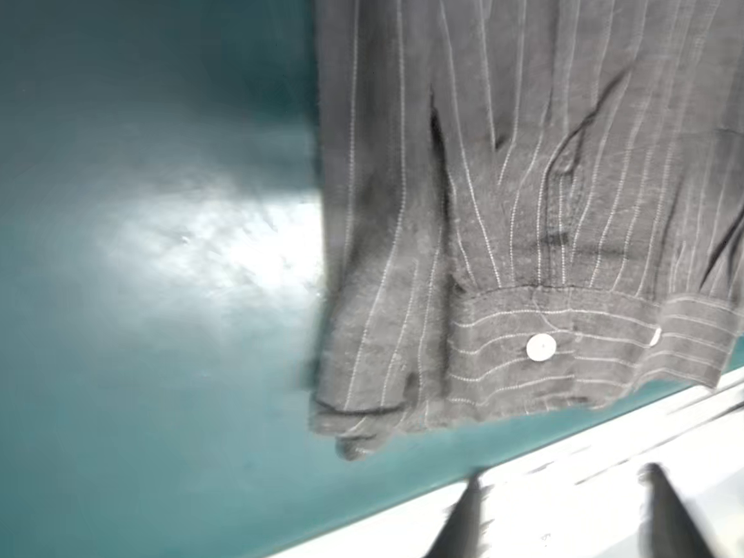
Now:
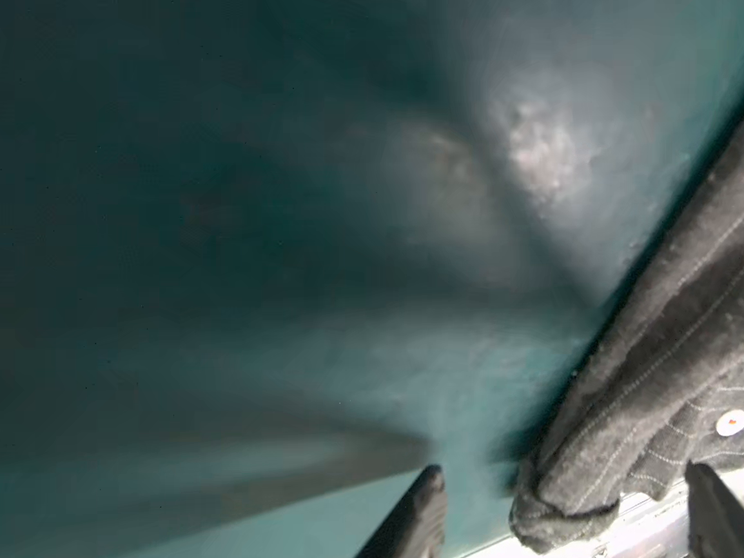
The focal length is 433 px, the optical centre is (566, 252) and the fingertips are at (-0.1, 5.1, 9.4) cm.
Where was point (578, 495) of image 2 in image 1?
[342, 392]
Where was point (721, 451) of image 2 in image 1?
[545, 377]
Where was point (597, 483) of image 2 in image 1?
[353, 381]
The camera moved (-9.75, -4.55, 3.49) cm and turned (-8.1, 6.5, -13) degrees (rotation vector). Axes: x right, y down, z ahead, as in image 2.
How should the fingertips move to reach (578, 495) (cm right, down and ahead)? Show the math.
Same point in image 1: (342, 392)
Lens distortion: small
With the camera's turn undone = (342, 392) rotated by (8.1, -6.5, 13) degrees = (263, 274)
Parallax in x = 263 - 578 = -315 px
Pixels from centre = 263 - 566 = -303 px
Depth = (focal length * move right - pixels from centre * move ahead) / parallax = (433 * (-9.75) - (-303) * 3.49) / (-315) = (-4221.75 - (-1057.47)) / (-315) = -3164.28 / (-315) = 10.0 cm
Right of the camera ≈ 0.3 cm
Down from the camera ≈ 5.3 cm
Offset = (right, down, depth) - fingertips = (0.3, 5.3, 10.0) - (-0.1, 5.1, 9.4) = (0.4, 0.2, 0.6) cm
Between the fingers? yes
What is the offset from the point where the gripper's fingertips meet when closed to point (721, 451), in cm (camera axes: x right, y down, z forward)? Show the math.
Same point in image 1: (545, 377)
Lens distortion: small
With the camera's turn undone = (545, 377) rotated by (8.1, -6.5, 13) degrees = (476, 301)
Parallax in x = 476 - 721 = -245 px
Pixels from centre = 476 - 566 = -90 px
Depth = (focal length * move right - pixels from centre * move ahead) / parallax = (433 * (-9.75) - (-90) * 3.49) / (-245) = (-4221.75 - (-314.1)) / (-245) = -3907.65 / (-245) = 15.9 cm
Right of the camera ≈ 5.7 cm
Down from the camera ≈ 6.9 cm
Offset = (right, down, depth) - fingertips = (5.7, 6.9, 15.9) - (-0.1, 5.1, 9.4) = (5.8, 1.8, 6.5) cm
Between the fingers? no
